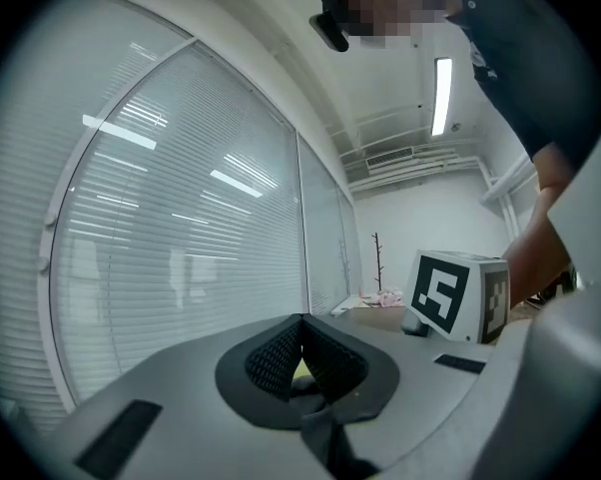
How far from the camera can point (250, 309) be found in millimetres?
571

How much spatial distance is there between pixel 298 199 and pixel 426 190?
304.9cm

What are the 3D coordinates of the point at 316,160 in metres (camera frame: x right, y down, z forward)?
(0.191, -0.928, 1.617)

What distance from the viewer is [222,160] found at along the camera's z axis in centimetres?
56.0

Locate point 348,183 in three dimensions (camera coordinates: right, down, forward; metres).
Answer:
(1.020, -1.202, 2.978)

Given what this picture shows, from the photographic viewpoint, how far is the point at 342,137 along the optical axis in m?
2.458

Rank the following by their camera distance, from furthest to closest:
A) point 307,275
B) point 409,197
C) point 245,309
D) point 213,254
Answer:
point 409,197, point 307,275, point 245,309, point 213,254

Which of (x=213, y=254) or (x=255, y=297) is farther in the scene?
(x=255, y=297)

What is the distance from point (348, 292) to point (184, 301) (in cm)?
174.2

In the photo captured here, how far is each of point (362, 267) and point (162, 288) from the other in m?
3.030

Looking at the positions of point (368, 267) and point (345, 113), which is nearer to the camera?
point (345, 113)

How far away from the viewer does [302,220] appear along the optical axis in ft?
3.484

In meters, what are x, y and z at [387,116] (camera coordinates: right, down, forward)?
(1.322, -1.875, 1.702)

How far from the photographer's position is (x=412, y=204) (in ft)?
8.520

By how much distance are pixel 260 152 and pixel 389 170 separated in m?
2.695

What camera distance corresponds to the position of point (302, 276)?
3.151 feet

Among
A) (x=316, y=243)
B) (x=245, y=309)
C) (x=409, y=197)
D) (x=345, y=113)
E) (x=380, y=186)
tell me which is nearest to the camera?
(x=245, y=309)

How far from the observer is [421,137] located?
2103 millimetres

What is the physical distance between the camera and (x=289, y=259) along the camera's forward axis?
34.13 inches

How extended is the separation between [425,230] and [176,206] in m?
3.435

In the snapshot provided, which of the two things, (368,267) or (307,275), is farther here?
(368,267)

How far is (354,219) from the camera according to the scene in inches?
117.33

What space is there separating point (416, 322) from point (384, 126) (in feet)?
10.436
